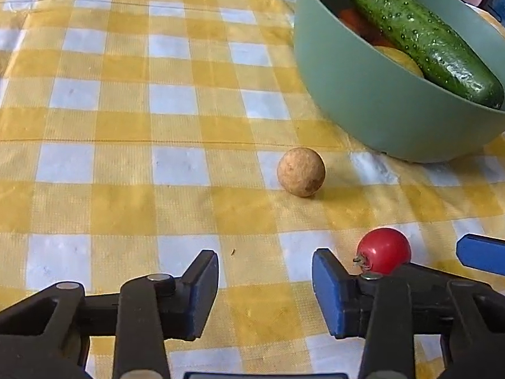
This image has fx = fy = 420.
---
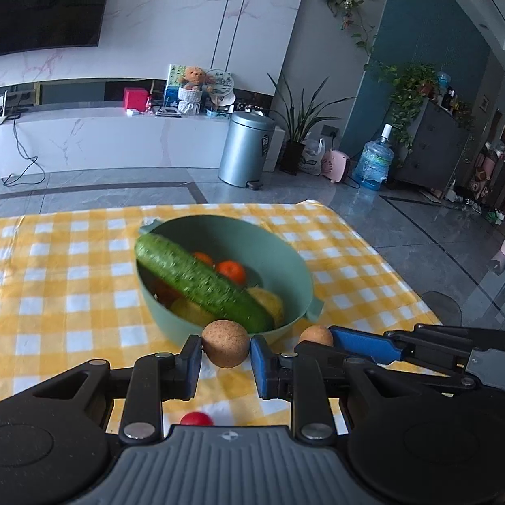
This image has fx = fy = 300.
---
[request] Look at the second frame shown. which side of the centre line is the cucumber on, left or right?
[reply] left
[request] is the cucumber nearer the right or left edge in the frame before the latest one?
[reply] right
